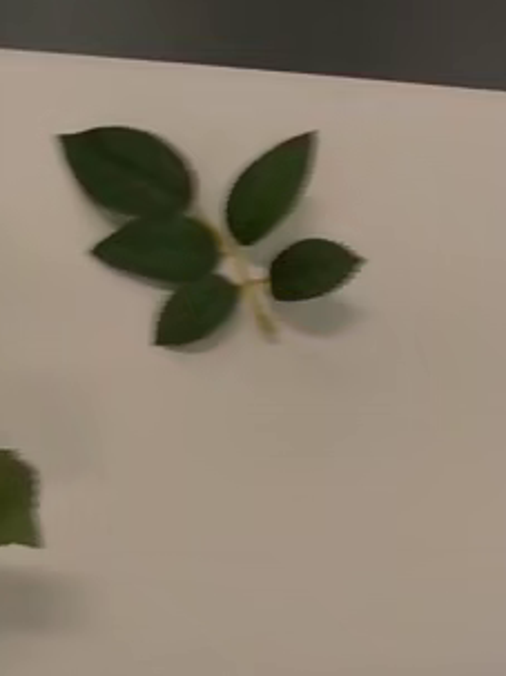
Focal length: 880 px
How far apart are the surface at (x=504, y=532) and the surface at (x=482, y=603) in real space, point to point? Give it in mm. Roughly is fine.
34 millimetres.
What depth would a depth sensor at the camera report for the surface at (x=335, y=375)? Give it in mm. Roughly is fine.
407 millimetres.
Range to the surface at (x=132, y=536)? Give it in mm. Roughly is fine.
359 millimetres.
Please tell me the depth of the surface at (x=146, y=570) as seen from the camera. Give it in mm. Roughly is fine.
355 millimetres.
Give me the range from the camera to the surface at (x=353, y=659). Give it in mm. Roughly is fine.
356 millimetres.
In this picture, how far from the camera is the surface at (x=482, y=603)? Give it in mm. Roughly is fine.
376 millimetres.
Compute the depth of the surface at (x=43, y=61) in camera coordinates. Give it in mm. Roughly is fine.
447 millimetres.
